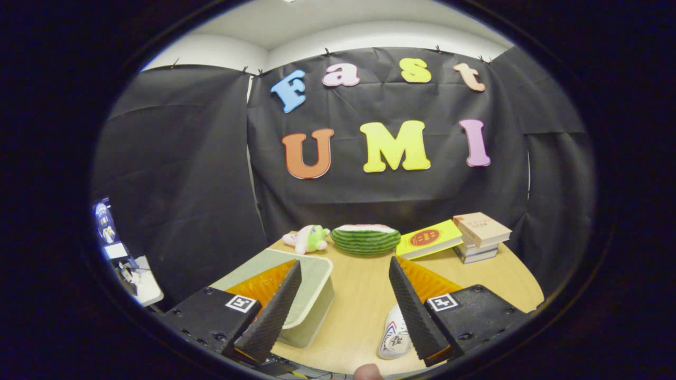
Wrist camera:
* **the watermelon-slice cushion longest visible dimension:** 11.0 in
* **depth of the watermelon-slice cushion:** 24.5 in
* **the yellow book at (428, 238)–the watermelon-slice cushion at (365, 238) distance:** 10.0 in
